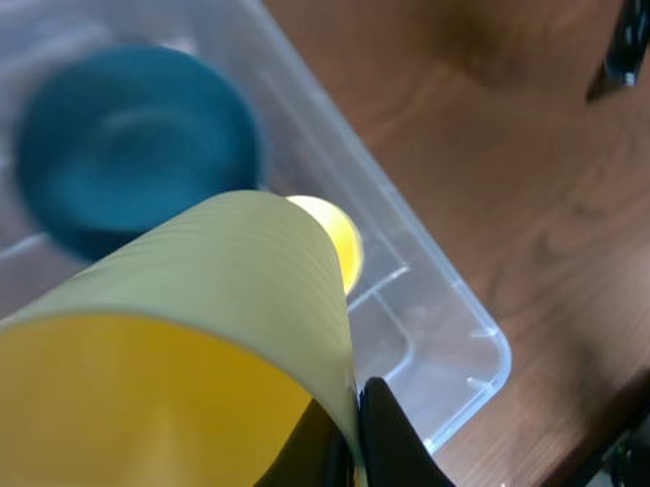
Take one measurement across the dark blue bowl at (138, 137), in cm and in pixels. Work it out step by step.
Physical size ≈ 16.0 cm
Opposite edges: (19, 191), (236, 92)
Size in pixels = √((236 - 19)² + (191 - 92)²) = 239 px
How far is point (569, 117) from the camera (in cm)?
52.9
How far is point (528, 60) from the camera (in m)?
0.530
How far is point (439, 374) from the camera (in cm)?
43.0
